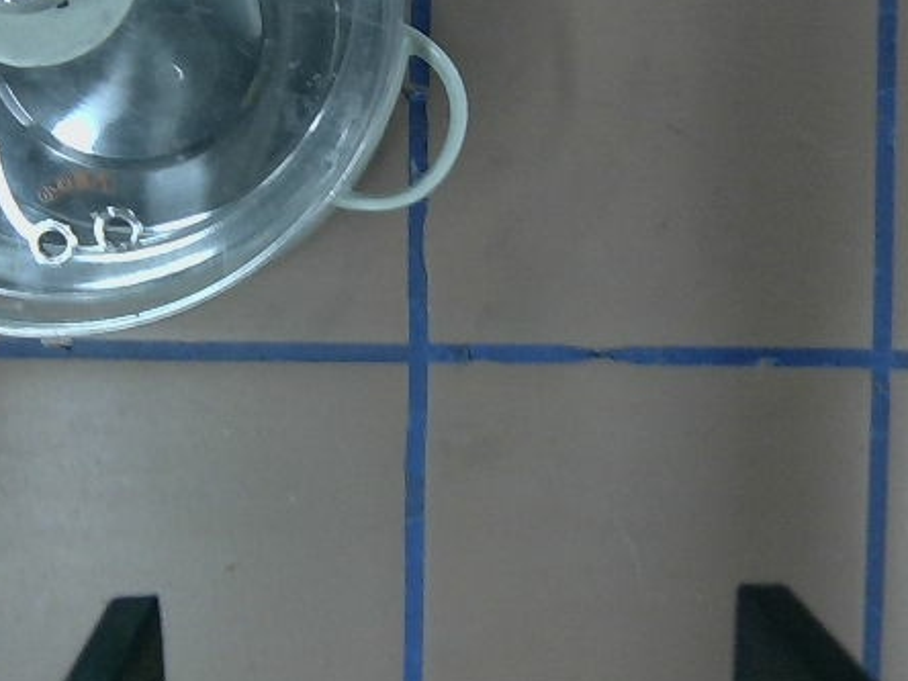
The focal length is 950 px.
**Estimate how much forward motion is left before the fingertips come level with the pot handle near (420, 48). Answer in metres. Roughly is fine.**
0.22

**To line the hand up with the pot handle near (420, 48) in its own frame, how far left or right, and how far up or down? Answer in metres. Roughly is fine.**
0.01 right, 0.12 up

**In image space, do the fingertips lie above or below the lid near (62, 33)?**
below

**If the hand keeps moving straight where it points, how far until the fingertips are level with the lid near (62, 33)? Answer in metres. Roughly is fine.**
0.16

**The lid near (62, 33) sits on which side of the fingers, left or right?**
left

